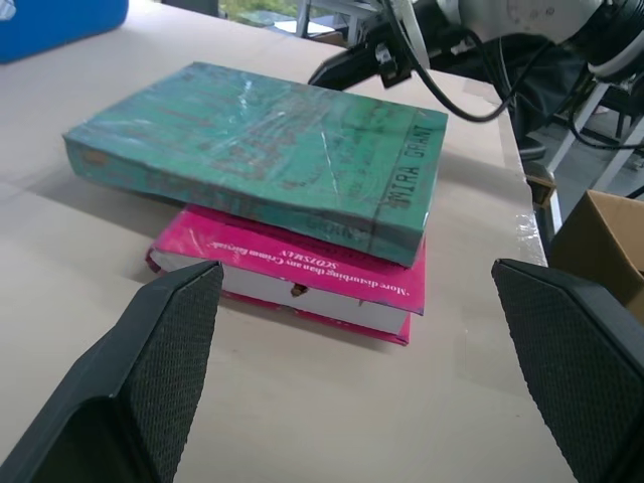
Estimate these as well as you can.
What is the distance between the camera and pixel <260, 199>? It's about 21.8 centimetres away.
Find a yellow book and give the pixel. I can't answer that: there isn't a yellow book in the photo.
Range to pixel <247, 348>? Its depth is about 19.6 centimetres.
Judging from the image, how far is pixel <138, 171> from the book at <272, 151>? Roughly 8.0 centimetres.
